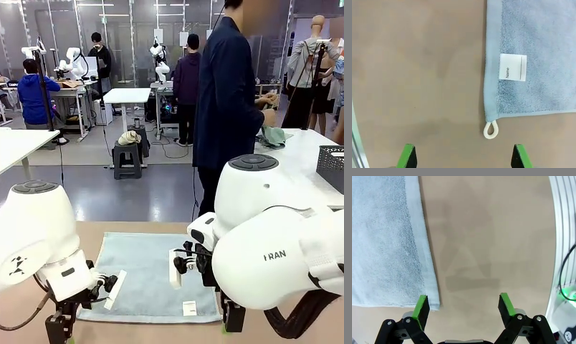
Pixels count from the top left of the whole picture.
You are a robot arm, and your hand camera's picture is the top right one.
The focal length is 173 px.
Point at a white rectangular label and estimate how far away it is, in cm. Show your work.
Location: (513, 66)
Endpoints: (512, 80), (513, 54)
Apparent size = sqrt((513 - 512)^2 + (80 - 54)^2) = 26 px
Actual size: about 3.2 cm
Distance from the camera = focal length * actual size / apparent size = 173 * 3.2 / 26 = 21.3 cm
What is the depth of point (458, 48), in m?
0.190
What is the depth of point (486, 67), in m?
0.202
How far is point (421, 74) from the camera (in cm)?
19.7
